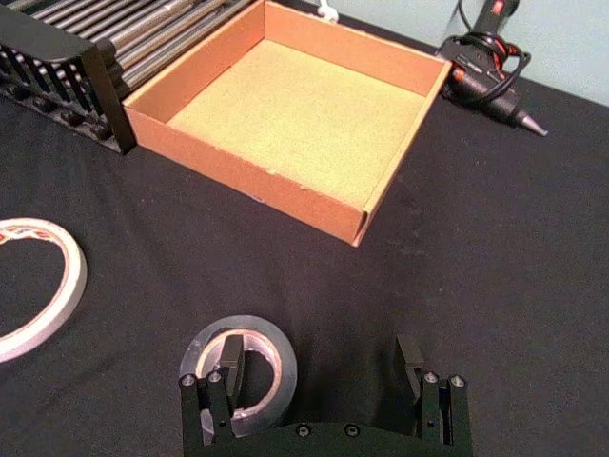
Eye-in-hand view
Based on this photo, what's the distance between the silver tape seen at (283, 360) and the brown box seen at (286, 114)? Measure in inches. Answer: 9 inches
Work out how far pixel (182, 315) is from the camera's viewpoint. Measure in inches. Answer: 9 inches
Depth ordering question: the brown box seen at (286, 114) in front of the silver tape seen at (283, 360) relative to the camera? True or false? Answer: false
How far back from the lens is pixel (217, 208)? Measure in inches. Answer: 11 inches
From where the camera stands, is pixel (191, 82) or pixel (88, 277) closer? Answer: pixel (88, 277)
